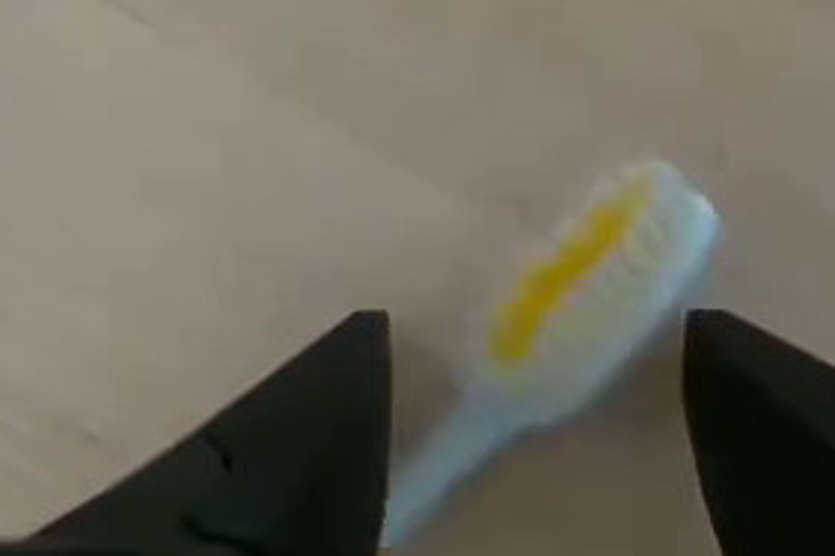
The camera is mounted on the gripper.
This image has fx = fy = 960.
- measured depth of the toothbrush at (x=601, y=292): 10.9 centimetres.
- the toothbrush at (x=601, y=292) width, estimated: 1.4 centimetres.
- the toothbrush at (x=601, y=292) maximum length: 5.6 centimetres.
